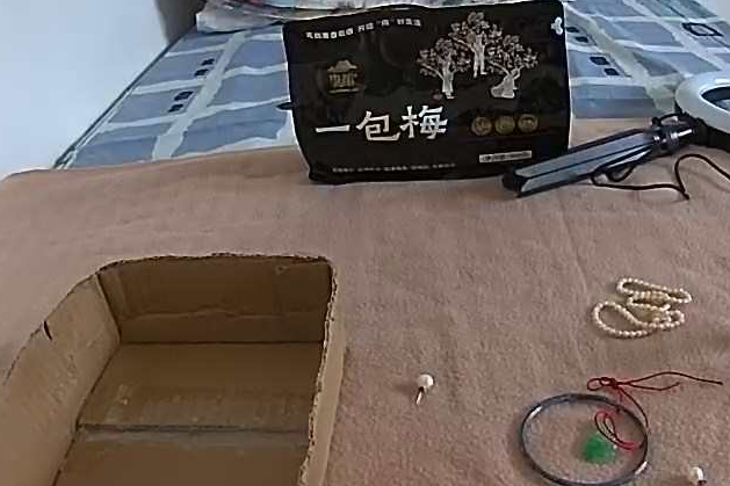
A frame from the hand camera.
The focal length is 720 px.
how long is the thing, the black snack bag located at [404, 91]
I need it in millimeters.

I'd put the black snack bag located at [404, 91] at 236mm.

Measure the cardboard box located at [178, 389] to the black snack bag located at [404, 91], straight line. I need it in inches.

Roughly 12.5in.

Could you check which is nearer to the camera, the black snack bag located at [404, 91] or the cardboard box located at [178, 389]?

Looks like the cardboard box.

